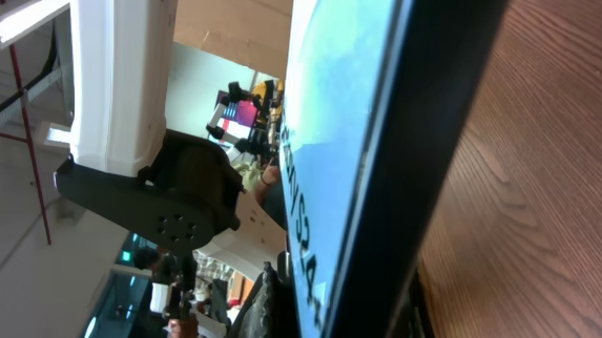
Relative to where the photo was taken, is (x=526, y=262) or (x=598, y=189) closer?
(x=598, y=189)

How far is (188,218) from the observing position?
0.910ft

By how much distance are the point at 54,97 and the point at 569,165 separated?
167.22 inches

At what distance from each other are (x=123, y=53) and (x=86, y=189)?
0.385 feet

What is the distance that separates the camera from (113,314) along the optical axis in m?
4.013

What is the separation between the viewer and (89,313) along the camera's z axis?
3.890 metres

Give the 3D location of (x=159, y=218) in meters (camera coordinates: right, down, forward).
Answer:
(-0.116, 0.041, 0.279)

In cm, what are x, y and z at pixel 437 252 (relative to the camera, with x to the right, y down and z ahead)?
(19.9, 12.2, 49.6)

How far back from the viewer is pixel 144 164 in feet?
0.871

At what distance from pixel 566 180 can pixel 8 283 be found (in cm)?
484.6

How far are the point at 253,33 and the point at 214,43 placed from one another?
9.2 cm

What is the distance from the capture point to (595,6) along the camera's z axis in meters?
0.364

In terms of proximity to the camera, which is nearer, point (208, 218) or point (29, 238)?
point (208, 218)

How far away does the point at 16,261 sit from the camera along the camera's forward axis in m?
3.701

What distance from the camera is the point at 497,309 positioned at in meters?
0.377

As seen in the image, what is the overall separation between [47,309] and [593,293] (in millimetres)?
4767

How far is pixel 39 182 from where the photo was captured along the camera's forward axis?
370.3cm

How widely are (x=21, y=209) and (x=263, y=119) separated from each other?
10.137 ft

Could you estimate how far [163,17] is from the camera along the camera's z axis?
0.213 meters

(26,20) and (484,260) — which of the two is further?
(26,20)

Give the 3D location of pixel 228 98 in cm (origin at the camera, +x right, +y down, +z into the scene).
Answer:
(-51.8, -50.9, 244.0)

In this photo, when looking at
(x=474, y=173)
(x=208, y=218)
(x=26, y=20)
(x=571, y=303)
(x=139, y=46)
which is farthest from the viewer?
(x=26, y=20)

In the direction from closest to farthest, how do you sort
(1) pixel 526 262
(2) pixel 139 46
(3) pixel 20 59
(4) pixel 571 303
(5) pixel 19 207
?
(2) pixel 139 46 → (4) pixel 571 303 → (1) pixel 526 262 → (3) pixel 20 59 → (5) pixel 19 207
